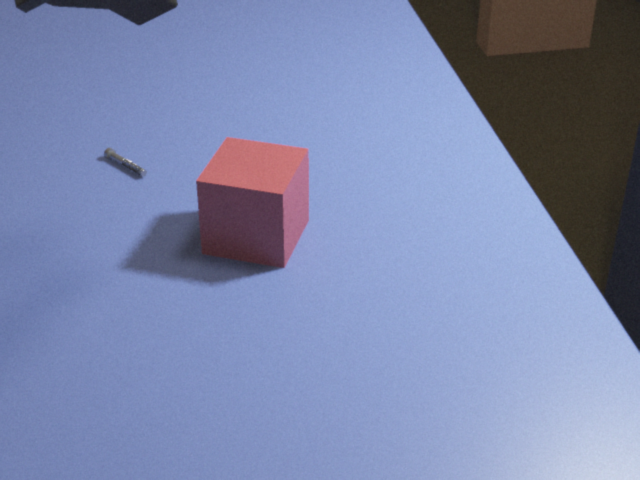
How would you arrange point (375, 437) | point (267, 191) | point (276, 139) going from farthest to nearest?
point (276, 139) > point (267, 191) > point (375, 437)

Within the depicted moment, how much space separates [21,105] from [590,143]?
152.8 cm

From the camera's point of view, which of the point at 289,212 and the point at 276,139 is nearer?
the point at 289,212

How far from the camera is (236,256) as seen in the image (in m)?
0.49

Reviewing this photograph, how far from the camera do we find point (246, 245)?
0.48 meters

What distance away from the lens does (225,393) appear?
1.366ft

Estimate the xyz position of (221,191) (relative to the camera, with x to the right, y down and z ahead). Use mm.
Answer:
(-44, -22, 468)

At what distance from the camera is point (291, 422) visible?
403mm

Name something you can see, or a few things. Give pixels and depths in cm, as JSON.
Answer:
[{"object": "block", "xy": [254, 201], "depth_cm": 46.7}]

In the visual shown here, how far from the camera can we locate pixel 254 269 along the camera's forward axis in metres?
0.48

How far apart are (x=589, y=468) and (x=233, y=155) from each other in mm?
213

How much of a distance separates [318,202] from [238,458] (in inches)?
6.90

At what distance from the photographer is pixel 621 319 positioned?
1.39m

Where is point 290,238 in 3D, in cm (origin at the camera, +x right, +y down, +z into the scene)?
(-1.4, -0.1, 48.6)

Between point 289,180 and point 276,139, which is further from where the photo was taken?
point 276,139

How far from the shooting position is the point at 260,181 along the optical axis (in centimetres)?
46.8

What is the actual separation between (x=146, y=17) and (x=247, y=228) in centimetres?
11.0

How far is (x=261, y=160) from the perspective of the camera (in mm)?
483
